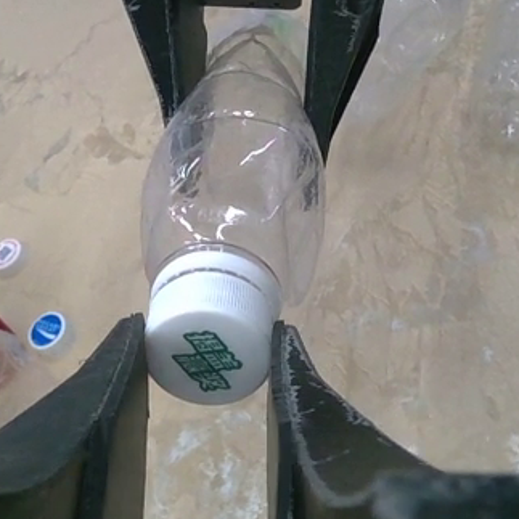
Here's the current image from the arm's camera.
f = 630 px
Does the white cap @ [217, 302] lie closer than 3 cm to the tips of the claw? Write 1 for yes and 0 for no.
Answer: 1
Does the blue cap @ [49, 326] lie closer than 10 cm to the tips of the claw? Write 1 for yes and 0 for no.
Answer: 0
